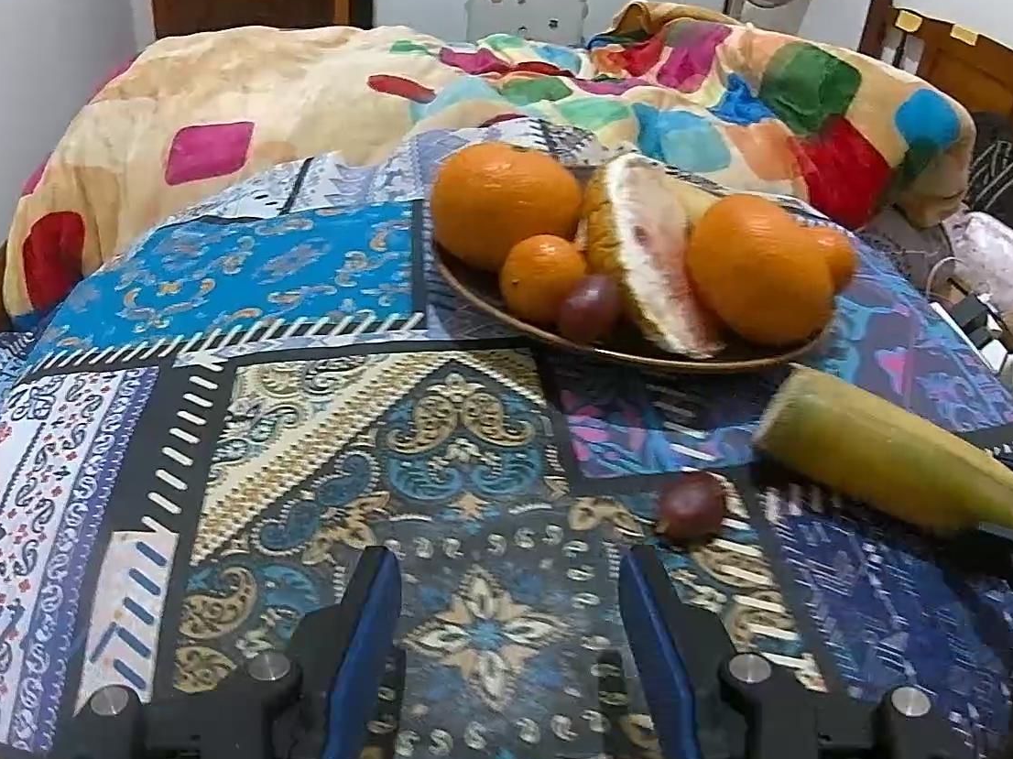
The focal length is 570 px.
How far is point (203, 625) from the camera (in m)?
0.134
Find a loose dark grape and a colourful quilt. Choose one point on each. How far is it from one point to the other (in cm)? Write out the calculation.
Loose dark grape: at (688, 504), depth ≈ 16.0 cm
Colourful quilt: at (693, 83), depth ≈ 76.8 cm
Offset across the image ≈ 61.9 cm
Depth offset = 76.8 - 16.0 = 60.8 cm
Straight-line distance = √(offset across the image² + depth offset²) = √(61.9² + 60.8²) = 86.8 cm
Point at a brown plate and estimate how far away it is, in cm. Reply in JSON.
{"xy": [628, 349], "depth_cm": 20.2}
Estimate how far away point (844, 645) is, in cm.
13.6
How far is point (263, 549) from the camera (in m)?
0.154
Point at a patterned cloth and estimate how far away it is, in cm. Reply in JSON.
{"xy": [326, 423], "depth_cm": 19.2}
